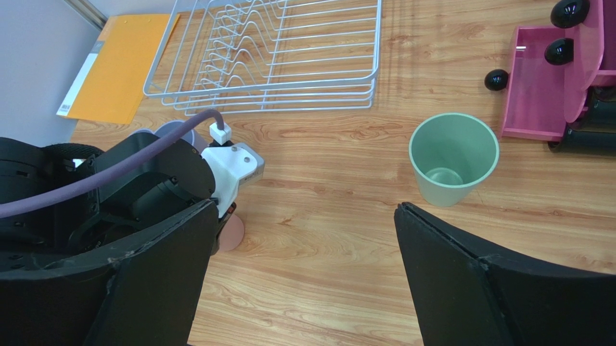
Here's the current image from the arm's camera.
1. The green cup located at (454,155): how far in front of the fingers, along the direction the hand points? No need to be exact.
20 cm
2. Looking at the image, does the green cup located at (454,155) sit to the right of the end effector? Yes or no?
yes
